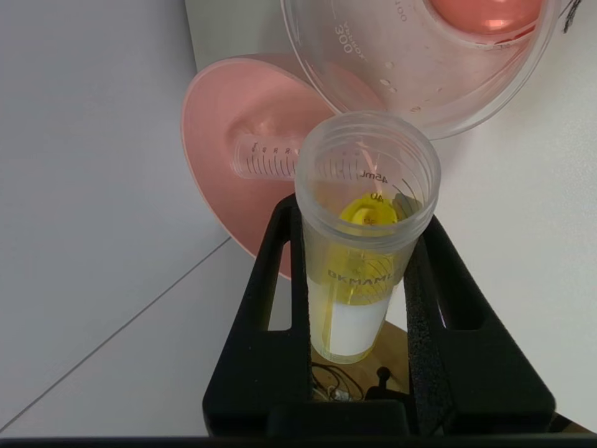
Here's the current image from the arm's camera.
### I'd like the distance from the camera to pixel (116,175).
[A] 68 cm
[B] 100 cm
[C] 46 cm
[D] 31 cm
[D]

### What is the depth value of pixel (287,109)?
[A] 52 cm
[B] 28 cm
[B]

### If I'm looking through this camera, how far away is pixel (136,35)?
[A] 16 cm
[B] 28 cm
[B]

### Which one is more distant from the lens: pixel (555,300) or pixel (177,312)?
[A] pixel (555,300)
[B] pixel (177,312)
[B]

